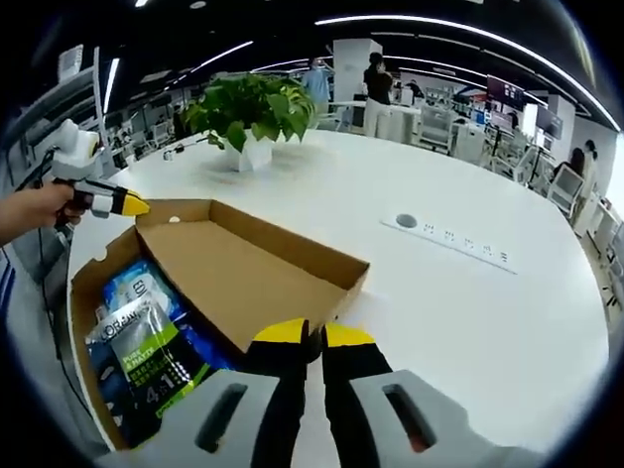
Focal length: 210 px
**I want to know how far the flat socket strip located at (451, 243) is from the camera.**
30.2 centimetres.

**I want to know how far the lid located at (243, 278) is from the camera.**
20.9 centimetres.

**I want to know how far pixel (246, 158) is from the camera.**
54.4 centimetres.

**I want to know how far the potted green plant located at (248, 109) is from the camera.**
42.9 centimetres.

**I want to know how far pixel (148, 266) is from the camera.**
23.8 centimetres.

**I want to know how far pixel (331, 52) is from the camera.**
396.4 centimetres.

